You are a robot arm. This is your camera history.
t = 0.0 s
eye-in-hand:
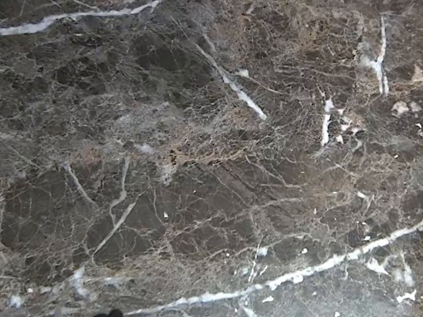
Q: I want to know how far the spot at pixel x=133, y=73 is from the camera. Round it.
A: 13 inches
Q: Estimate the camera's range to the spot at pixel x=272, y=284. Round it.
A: 12 inches
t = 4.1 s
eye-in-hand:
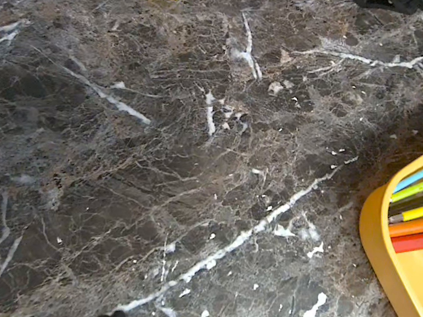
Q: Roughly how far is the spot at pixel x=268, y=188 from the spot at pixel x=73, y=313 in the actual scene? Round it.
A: 7 inches
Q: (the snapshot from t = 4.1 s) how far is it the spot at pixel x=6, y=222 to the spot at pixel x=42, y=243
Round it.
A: 1 inch
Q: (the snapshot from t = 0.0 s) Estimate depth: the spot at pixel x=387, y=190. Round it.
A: 12 inches
